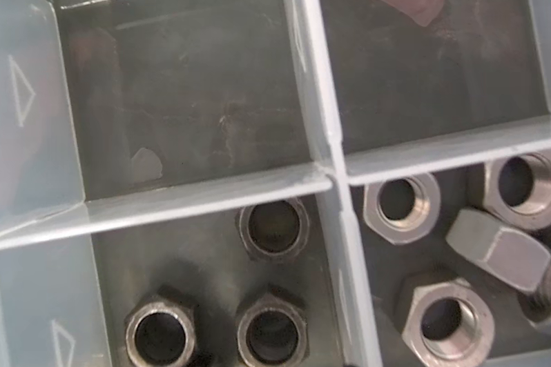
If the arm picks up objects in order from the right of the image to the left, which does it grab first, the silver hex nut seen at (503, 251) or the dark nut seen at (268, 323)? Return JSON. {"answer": "the silver hex nut"}
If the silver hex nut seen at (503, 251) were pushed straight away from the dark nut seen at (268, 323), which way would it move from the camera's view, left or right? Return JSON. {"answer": "right"}
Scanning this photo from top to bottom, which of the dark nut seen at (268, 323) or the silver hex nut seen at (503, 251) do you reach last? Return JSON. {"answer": "the dark nut"}
